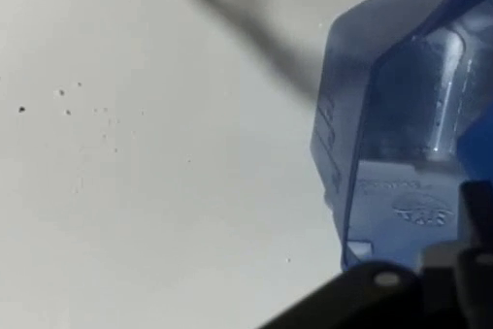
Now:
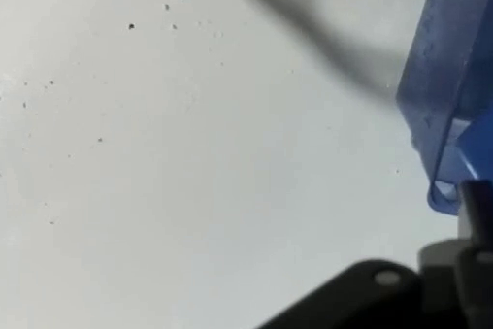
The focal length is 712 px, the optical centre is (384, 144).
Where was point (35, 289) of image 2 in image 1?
out of view
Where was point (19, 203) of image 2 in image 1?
out of view
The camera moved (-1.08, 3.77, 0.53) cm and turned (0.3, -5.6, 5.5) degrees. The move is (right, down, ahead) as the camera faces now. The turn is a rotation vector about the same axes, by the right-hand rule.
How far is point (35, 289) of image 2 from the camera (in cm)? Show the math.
Same point in image 1: out of view, so can't triangulate
Estimated depth ≈ 25.0 cm
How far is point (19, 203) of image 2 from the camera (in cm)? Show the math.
Same point in image 1: out of view, so can't triangulate
Estimated depth ≈ 23.8 cm
